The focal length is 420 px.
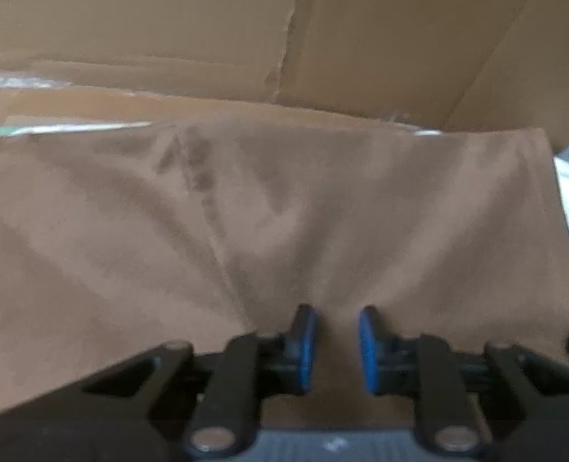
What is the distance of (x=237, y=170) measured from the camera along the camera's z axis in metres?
0.187

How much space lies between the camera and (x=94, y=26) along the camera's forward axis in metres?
0.212

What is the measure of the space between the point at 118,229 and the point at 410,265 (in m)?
0.127

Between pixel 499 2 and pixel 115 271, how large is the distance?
225 millimetres

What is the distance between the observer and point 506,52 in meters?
0.199

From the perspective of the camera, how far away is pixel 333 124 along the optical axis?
251 mm

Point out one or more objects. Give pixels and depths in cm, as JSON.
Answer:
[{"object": "brown garment", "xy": [284, 227], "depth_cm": 17.7}]

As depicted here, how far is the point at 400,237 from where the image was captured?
0.604 feet

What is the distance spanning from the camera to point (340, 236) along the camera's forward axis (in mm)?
180

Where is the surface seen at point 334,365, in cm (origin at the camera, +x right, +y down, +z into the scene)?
(1.8, 5.0, 14.8)

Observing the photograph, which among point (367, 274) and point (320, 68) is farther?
point (320, 68)

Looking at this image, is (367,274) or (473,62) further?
(473,62)

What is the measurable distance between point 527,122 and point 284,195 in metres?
0.186

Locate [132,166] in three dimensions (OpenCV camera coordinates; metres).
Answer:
(-0.072, -0.030, 0.185)

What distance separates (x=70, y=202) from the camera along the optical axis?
169 millimetres

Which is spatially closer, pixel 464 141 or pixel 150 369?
pixel 150 369

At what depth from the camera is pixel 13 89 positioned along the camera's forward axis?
0.791 feet

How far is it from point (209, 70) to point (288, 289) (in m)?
0.148
